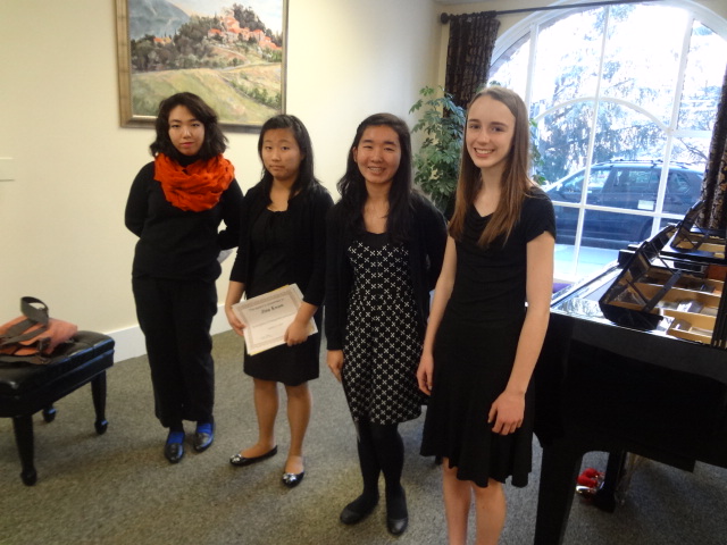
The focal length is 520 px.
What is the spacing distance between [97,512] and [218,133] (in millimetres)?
1376

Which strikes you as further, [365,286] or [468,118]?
[365,286]

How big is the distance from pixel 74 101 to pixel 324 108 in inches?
70.6

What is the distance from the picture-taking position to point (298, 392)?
190 cm

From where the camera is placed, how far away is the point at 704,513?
6.21ft

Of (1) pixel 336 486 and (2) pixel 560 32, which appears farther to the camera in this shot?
(2) pixel 560 32

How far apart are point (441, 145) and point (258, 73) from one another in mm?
1589

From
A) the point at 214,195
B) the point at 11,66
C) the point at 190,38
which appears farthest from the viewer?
the point at 190,38

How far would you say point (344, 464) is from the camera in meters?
2.08

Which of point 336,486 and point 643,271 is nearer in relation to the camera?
point 643,271

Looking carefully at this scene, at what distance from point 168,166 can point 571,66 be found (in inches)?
156

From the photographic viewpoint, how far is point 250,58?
3291mm

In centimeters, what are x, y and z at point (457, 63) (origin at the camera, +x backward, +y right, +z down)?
(-474, 85, -190)

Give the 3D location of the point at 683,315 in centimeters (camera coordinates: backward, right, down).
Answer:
(-133, 82, 11)

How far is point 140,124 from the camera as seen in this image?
2805mm

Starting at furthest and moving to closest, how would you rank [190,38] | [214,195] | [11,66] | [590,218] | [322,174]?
[590,218] → [322,174] → [190,38] → [11,66] → [214,195]

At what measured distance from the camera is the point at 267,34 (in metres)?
3.35

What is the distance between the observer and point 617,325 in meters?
1.23

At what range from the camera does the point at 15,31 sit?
7.50 ft

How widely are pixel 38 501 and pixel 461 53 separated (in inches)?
177

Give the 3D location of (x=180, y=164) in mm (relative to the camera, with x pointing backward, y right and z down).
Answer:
(-1865, -655, -387)

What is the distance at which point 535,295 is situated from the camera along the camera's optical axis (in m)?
1.15

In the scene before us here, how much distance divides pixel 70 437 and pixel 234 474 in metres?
0.76
